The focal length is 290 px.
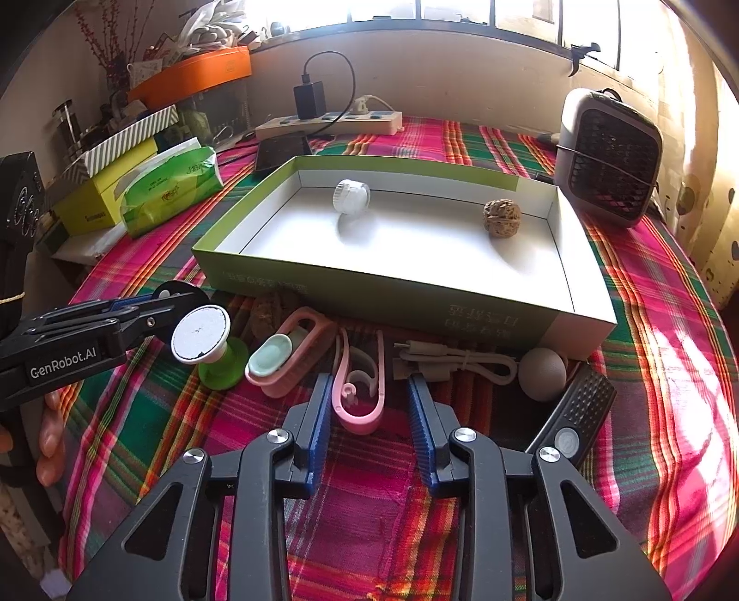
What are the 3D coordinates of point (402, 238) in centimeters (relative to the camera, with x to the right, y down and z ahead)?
(2.4, -5.0, 19.5)

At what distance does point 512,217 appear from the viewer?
6.84 inches

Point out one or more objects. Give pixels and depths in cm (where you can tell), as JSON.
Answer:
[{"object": "dark remote", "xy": [578, 419], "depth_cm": 8.7}, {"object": "pale green cap", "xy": [269, 355], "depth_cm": 11.8}, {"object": "pink clip", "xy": [360, 393]}, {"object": "grey ball", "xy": [543, 372], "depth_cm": 10.6}, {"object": "small grey heater", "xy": [608, 155]}, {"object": "green tissue pack", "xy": [169, 192], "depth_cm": 24.5}]

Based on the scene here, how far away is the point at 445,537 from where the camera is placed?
8.2 cm

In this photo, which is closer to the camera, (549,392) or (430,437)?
(430,437)

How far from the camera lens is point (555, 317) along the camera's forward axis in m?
0.11

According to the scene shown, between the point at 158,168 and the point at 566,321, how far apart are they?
15.70 inches

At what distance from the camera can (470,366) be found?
0.13 m

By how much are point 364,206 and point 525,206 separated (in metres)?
0.14

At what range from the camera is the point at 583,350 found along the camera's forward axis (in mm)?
115

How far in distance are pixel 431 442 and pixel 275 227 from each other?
199 millimetres

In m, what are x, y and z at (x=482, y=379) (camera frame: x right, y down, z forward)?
(0.056, 0.033, 0.127)

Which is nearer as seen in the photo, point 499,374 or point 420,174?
point 499,374

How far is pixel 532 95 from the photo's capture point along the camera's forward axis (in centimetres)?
35.5

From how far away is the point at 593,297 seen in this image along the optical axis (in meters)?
0.12

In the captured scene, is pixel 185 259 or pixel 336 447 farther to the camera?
pixel 185 259

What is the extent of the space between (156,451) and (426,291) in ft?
0.53

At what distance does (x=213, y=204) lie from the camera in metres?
0.27
